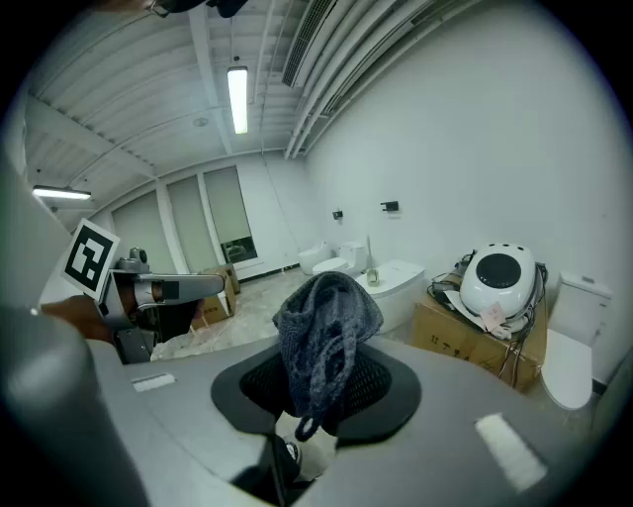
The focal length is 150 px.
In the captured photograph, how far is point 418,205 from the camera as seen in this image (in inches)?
47.04

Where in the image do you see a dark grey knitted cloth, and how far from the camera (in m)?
(325, 335), 0.081 m

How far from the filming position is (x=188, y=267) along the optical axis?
2740 millimetres

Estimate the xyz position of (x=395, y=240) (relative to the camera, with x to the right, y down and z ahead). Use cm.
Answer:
(92.1, -21.0, 160.5)

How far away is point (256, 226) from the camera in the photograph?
3069mm

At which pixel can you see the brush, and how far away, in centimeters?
(372, 271), 117.9 centimeters

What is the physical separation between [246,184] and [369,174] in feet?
8.247

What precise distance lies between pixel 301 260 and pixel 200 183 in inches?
108.10

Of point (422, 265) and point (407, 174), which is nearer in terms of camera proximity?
point (407, 174)

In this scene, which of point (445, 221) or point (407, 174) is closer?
point (445, 221)

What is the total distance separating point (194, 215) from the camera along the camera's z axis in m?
2.611

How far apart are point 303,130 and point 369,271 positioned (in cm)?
258.3

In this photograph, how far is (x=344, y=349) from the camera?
0.073 meters

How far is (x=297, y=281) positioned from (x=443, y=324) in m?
2.432

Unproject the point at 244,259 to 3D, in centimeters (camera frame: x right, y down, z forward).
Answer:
(-161.3, 4.1, 316.1)

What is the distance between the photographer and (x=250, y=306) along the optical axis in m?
2.138

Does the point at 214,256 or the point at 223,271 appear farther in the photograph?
the point at 214,256

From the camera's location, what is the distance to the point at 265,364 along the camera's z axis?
0.065m

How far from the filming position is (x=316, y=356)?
0.075 meters
